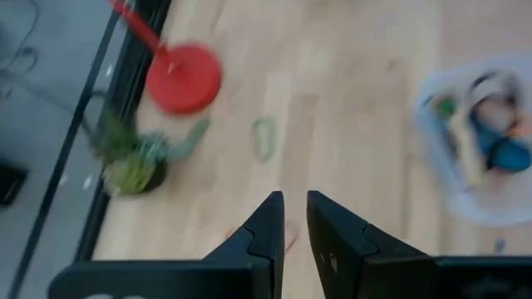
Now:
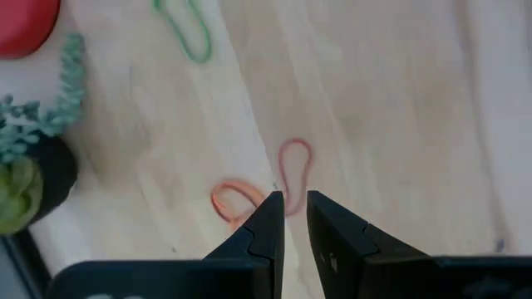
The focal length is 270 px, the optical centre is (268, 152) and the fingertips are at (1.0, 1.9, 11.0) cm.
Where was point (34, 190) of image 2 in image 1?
[145, 181]
